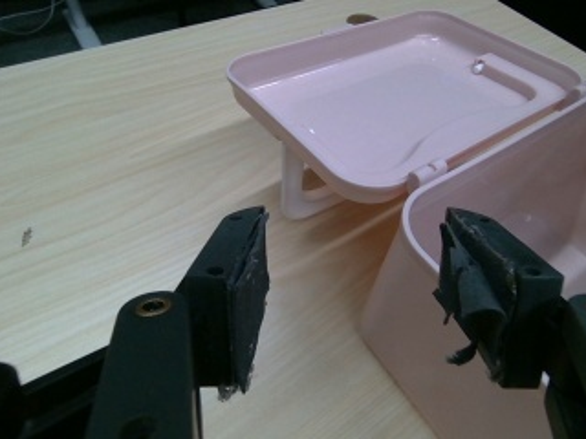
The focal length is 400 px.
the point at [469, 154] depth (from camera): 8.5 in.
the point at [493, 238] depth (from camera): 3.4 in.
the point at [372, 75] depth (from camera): 11.9 in.
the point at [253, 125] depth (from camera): 15.3 in.
